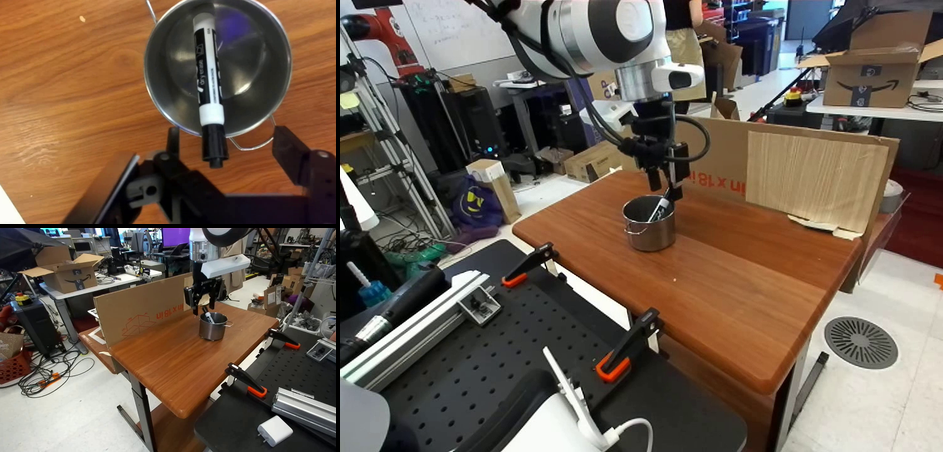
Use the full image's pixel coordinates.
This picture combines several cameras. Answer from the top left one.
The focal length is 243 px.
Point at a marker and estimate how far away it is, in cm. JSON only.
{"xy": [209, 72], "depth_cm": 18.3}
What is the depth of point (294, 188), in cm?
27.7
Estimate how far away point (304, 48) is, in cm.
21.9
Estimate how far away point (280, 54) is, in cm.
16.1
